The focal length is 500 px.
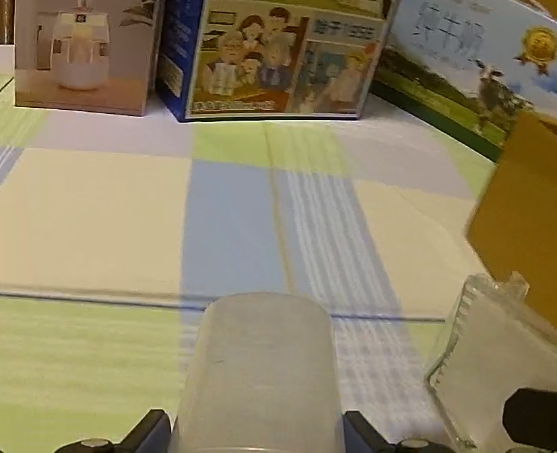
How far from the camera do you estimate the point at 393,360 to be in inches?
11.67

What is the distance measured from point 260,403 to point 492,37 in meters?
0.575

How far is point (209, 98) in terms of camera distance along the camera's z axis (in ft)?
1.581

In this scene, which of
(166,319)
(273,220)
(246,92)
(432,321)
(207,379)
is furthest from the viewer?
(246,92)

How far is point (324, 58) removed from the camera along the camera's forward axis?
0.516 meters

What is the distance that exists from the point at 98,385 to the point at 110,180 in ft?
0.635

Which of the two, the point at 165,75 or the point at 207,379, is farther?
the point at 165,75

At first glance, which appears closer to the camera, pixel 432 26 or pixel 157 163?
pixel 157 163

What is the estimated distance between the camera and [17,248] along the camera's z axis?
0.299 meters

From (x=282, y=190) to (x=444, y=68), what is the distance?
334mm

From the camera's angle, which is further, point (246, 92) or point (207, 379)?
point (246, 92)

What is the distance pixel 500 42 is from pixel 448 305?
37.7cm

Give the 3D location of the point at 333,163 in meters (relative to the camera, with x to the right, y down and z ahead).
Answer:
(0.053, -0.062, 0.486)

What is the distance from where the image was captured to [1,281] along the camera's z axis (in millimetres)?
274

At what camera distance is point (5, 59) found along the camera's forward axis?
546mm

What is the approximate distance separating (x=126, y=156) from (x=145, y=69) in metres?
0.097

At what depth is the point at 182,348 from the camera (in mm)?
269

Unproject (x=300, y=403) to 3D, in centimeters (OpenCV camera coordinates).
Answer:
(0.6, 5.0, 13.8)

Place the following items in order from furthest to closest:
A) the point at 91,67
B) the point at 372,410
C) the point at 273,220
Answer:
the point at 91,67, the point at 273,220, the point at 372,410

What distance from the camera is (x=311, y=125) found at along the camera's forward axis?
1.791 ft

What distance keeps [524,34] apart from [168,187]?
0.453 meters

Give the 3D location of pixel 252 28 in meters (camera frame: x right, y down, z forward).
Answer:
(-0.023, -0.190, 0.455)

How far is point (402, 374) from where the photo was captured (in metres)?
0.289
